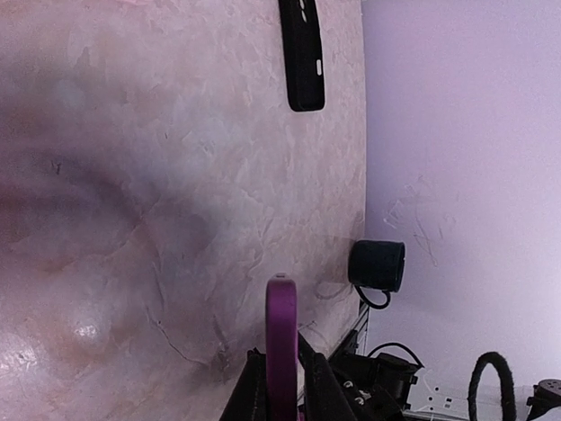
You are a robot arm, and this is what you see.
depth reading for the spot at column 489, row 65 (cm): 51.1
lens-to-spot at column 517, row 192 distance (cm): 51.6
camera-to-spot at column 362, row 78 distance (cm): 55.8
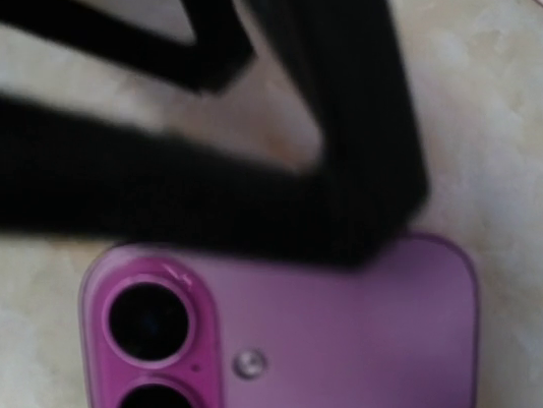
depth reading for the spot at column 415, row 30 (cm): 19.7
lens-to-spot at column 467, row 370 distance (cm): 8.8
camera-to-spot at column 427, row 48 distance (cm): 19.5
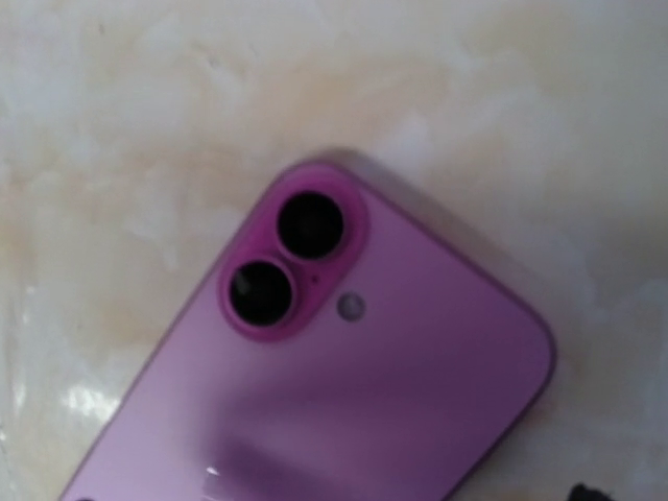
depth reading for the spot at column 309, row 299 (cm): 10.9
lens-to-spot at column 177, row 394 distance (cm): 11.9
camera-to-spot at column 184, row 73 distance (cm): 12.4
